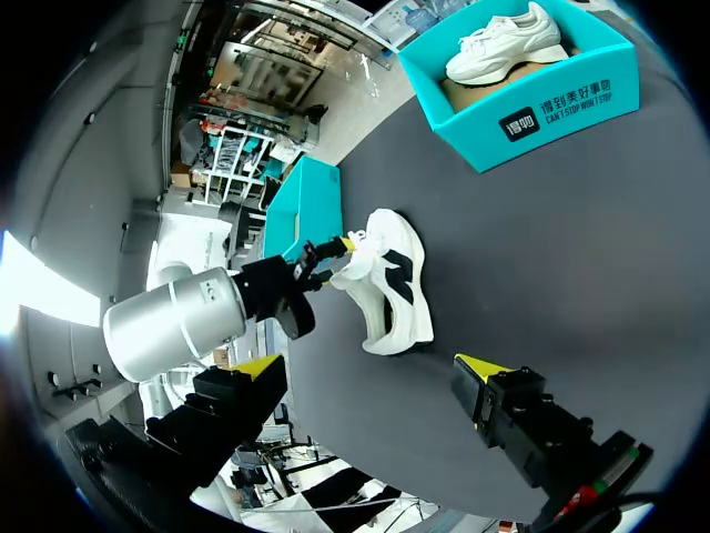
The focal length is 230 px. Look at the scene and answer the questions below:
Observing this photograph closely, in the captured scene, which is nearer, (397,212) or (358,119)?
(397,212)

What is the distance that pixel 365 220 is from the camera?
58.3 cm

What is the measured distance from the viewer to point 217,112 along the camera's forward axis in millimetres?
2048

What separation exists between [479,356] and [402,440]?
0.889 ft

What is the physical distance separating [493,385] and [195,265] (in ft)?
15.642

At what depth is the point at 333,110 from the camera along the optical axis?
107.05 inches

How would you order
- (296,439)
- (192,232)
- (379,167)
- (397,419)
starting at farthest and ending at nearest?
(192,232), (296,439), (379,167), (397,419)

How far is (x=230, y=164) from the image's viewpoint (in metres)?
3.077

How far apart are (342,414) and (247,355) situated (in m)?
1.503

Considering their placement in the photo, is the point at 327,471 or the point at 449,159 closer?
the point at 449,159

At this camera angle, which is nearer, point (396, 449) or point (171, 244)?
point (396, 449)

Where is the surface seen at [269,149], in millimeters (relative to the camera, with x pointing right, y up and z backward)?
(-1639, 2015, -3142)

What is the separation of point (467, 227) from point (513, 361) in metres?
0.228

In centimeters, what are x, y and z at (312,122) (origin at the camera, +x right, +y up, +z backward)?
(-89.1, 232.5, -297.4)

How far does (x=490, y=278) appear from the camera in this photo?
1.066ft

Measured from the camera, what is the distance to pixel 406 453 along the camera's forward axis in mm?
397

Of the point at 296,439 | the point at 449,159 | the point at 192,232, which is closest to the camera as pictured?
the point at 449,159

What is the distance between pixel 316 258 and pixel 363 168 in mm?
423

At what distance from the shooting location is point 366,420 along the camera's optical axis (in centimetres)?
50.9

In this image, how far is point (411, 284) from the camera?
40.6 cm

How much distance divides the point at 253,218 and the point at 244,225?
0.245 meters

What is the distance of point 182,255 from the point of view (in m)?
3.367

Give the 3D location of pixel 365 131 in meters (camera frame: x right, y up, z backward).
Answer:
(-0.046, 1.421, -2.027)
